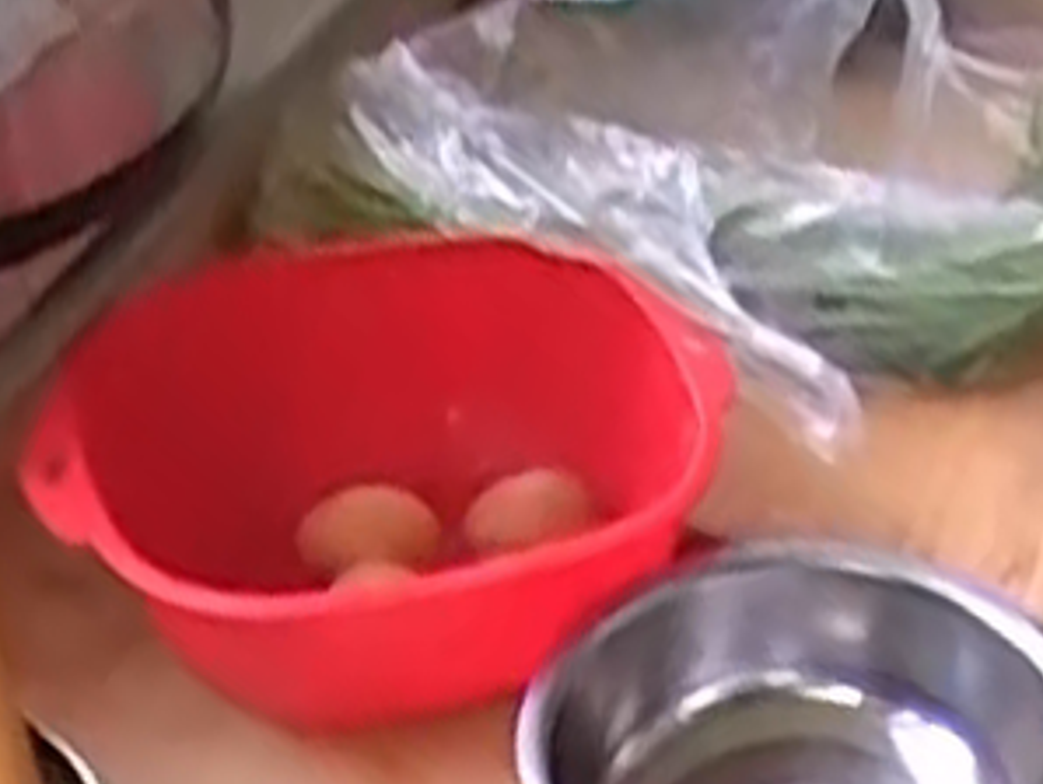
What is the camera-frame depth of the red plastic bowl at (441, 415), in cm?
87.0
